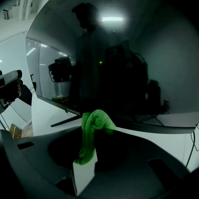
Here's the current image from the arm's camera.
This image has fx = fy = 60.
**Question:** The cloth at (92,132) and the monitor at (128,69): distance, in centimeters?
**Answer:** around 11.0 cm

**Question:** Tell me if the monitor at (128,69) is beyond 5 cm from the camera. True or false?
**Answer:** true

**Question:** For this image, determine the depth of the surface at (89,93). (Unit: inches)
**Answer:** around 4.1 in

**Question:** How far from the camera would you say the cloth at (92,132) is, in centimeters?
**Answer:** around 9.0 cm

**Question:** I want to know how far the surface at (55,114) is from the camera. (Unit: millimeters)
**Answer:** around 279 mm

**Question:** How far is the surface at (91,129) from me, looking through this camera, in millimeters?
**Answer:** around 89 mm

